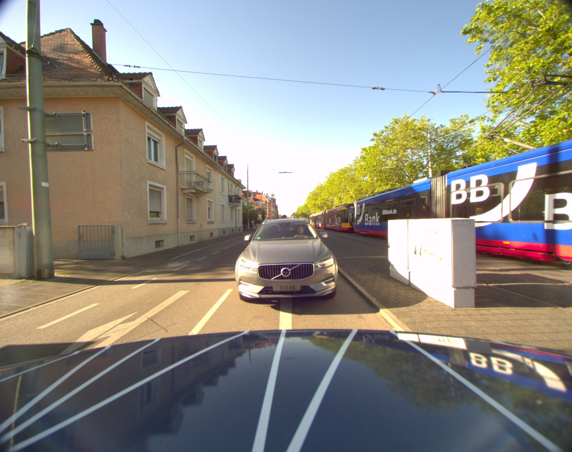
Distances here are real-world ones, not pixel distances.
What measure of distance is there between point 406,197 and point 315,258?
1016 cm

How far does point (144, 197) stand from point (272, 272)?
10.4m

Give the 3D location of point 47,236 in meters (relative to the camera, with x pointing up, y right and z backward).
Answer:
(-0.29, -6.78, -5.90)

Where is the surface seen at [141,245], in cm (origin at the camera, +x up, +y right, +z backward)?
(-95, -720, -1035)

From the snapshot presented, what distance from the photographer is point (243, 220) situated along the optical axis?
35126 millimetres

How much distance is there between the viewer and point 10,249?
5.71 meters

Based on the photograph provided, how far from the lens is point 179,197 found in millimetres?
14208

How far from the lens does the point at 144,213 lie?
35.2 feet

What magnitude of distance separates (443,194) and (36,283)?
46.4ft

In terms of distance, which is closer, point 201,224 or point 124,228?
point 124,228

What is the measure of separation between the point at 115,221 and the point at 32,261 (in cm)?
371

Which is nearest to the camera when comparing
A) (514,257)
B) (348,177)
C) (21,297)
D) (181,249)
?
(21,297)

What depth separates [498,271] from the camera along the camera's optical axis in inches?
241

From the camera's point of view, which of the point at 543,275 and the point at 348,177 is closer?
the point at 543,275

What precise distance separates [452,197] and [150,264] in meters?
12.8

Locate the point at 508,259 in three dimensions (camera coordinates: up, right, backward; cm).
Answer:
(-103, 680, -651)

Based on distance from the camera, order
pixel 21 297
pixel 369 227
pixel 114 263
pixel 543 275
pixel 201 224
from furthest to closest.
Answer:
pixel 201 224
pixel 369 227
pixel 114 263
pixel 543 275
pixel 21 297

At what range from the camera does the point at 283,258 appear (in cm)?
379

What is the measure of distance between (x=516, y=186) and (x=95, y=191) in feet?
50.8

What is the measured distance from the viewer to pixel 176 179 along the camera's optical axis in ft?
45.5

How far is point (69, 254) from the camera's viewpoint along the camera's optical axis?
9.16m

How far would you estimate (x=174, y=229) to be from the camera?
13.7m

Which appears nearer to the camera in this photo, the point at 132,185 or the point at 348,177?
the point at 132,185
